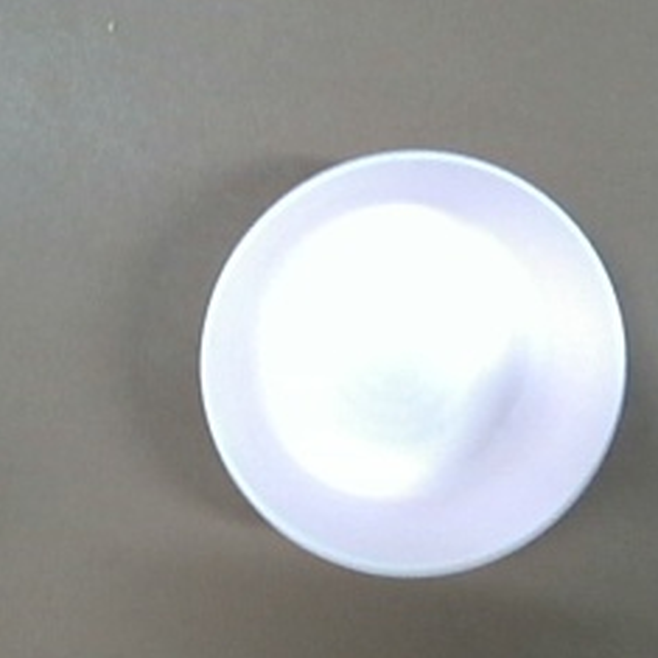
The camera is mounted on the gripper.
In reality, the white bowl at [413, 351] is 4.9 in wide.
